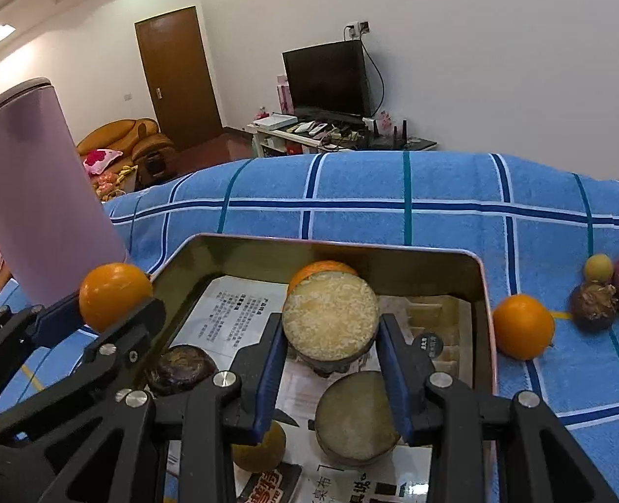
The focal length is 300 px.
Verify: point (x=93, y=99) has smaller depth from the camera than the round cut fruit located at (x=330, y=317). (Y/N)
N
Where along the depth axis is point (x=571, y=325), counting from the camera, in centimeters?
14.0 cm
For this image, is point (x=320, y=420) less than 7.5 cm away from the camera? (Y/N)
N
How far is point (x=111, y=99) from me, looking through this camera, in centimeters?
298.0 cm
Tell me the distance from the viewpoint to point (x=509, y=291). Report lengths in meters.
0.174 m
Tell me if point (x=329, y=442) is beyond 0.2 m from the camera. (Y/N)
N
